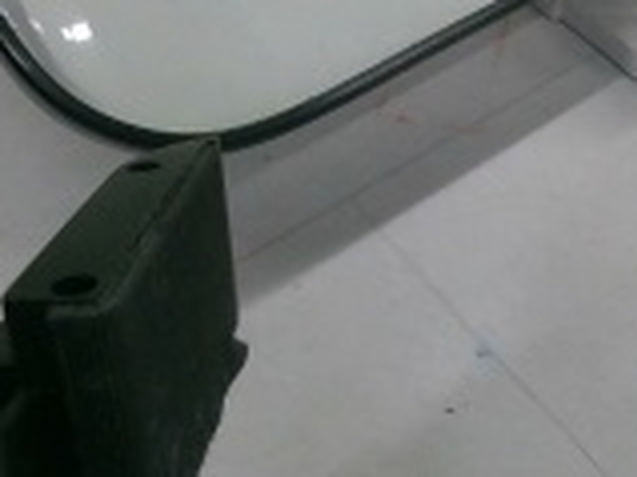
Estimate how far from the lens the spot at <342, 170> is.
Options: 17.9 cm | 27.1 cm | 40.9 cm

17.9 cm

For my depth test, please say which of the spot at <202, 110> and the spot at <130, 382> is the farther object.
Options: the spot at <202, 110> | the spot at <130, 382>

the spot at <202, 110>

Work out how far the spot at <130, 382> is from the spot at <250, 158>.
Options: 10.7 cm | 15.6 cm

10.7 cm

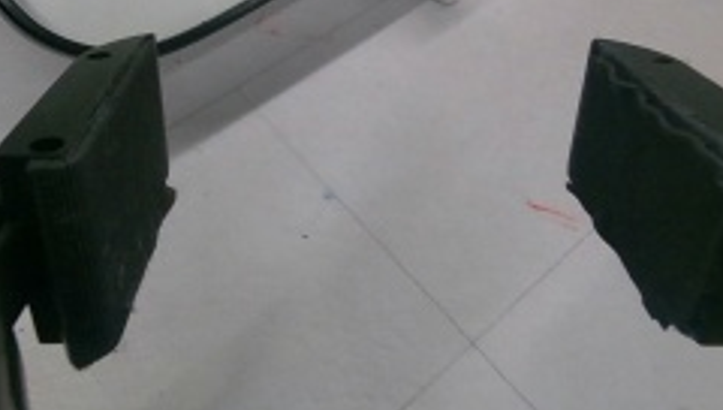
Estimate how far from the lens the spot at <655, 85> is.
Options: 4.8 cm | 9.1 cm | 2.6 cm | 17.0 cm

9.1 cm

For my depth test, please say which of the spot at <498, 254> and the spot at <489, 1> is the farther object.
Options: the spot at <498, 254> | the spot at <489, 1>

the spot at <489, 1>

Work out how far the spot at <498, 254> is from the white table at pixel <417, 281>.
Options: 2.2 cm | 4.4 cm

2.2 cm

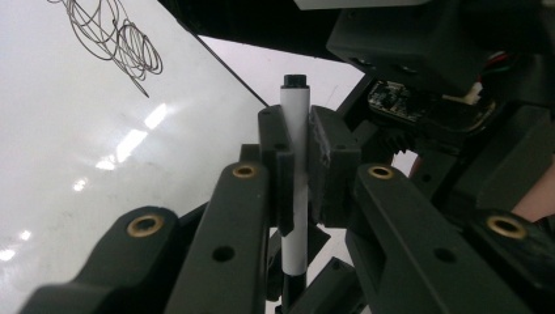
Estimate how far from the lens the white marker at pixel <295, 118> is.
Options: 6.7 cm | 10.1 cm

10.1 cm

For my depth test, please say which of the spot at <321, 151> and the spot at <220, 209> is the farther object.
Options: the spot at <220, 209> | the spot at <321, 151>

the spot at <321, 151>

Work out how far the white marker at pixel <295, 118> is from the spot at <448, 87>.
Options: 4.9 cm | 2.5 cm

4.9 cm

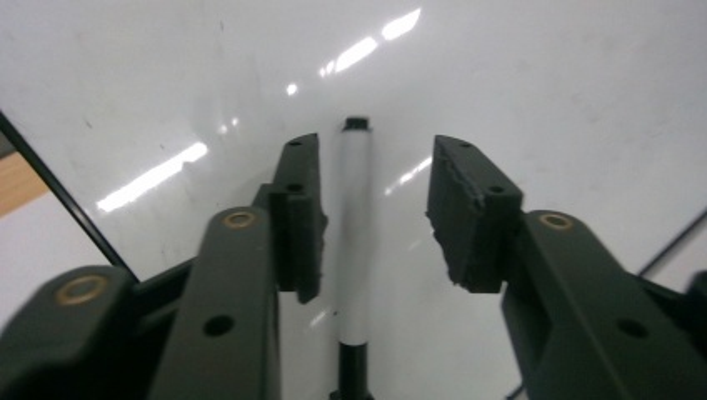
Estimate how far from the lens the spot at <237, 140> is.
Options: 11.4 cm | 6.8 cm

11.4 cm

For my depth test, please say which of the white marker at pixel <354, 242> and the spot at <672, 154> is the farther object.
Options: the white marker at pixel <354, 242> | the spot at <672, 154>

the spot at <672, 154>

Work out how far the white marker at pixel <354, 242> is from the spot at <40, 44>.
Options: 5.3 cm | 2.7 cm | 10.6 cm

10.6 cm

